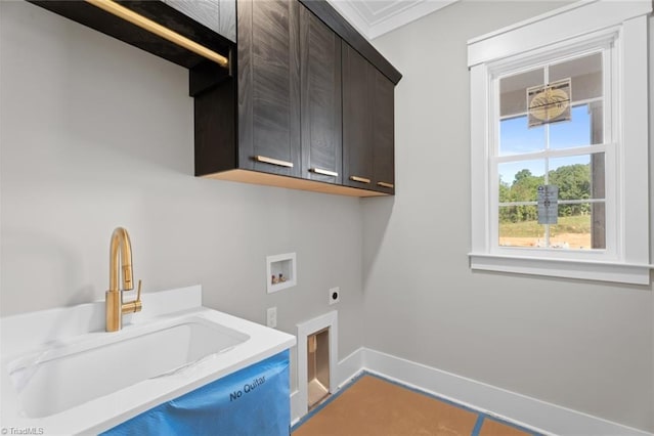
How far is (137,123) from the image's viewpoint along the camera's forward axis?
1.19 m

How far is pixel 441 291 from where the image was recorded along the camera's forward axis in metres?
2.12

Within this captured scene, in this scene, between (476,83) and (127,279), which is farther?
(476,83)

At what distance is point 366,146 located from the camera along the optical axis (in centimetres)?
197

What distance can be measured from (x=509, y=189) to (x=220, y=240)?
1.79 metres

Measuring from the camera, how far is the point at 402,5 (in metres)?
2.21

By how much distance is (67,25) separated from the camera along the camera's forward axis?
1.01 m

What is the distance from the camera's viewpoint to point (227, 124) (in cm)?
120

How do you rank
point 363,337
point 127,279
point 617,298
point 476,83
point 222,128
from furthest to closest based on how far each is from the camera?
point 363,337 > point 476,83 > point 617,298 > point 222,128 > point 127,279

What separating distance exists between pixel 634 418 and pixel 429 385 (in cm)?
105

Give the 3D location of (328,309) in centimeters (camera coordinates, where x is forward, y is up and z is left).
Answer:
(214, -65, -1)

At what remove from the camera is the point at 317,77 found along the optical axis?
155cm

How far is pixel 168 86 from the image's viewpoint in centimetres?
128

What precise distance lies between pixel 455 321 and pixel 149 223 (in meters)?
1.95

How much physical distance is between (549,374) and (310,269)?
1539 millimetres

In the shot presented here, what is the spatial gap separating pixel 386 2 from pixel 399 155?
111 cm

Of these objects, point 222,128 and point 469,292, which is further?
point 469,292

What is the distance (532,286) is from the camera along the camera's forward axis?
1.80m

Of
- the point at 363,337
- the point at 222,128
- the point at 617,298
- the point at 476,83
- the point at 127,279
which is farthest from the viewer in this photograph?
the point at 363,337

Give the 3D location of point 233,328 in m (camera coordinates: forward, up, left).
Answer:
(1.07, -0.39, 0.33)

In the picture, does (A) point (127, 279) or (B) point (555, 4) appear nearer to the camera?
(A) point (127, 279)

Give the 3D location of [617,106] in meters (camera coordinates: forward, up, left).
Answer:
(1.61, 0.59, -1.56)

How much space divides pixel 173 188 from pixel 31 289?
0.56m
